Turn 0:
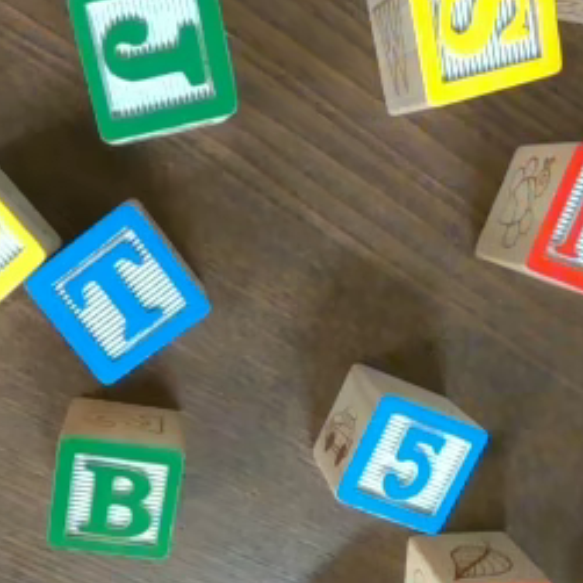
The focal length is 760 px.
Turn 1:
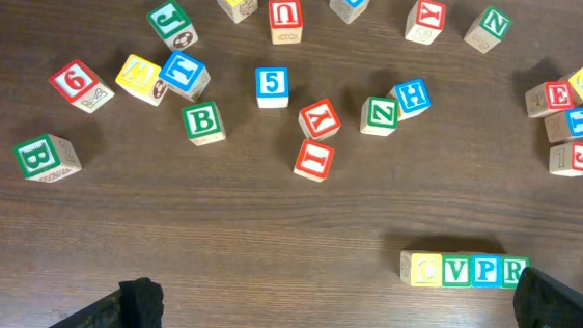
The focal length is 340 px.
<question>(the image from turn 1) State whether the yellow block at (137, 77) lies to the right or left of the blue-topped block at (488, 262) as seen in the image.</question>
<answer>left</answer>
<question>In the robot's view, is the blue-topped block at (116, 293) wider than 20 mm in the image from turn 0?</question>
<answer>yes</answer>
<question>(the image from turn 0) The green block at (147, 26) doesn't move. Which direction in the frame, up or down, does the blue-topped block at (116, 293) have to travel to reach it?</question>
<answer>up</answer>
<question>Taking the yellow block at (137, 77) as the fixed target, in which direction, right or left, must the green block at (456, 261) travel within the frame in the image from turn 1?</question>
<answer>left</answer>
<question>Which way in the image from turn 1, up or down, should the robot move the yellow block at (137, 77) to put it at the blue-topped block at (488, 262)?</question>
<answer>down</answer>
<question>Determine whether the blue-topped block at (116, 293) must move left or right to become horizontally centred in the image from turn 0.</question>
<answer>right</answer>
